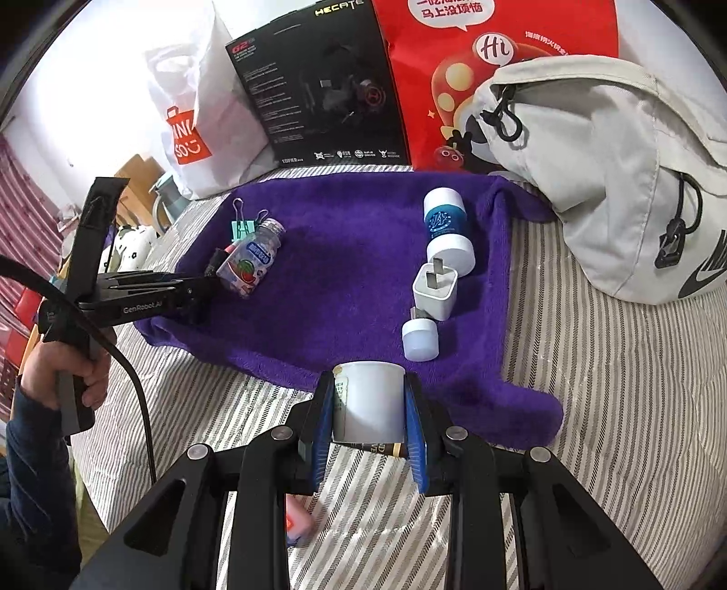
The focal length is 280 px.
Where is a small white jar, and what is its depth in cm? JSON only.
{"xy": [420, 338], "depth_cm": 17.1}
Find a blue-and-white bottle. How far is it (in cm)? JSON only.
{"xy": [448, 231], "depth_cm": 19.3}
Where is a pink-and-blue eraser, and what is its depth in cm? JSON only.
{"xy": [297, 524], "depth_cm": 13.2}
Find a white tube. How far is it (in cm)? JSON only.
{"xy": [369, 403], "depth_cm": 9.8}
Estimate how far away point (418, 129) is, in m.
0.257
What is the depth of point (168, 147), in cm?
33.9
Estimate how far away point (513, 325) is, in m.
0.187
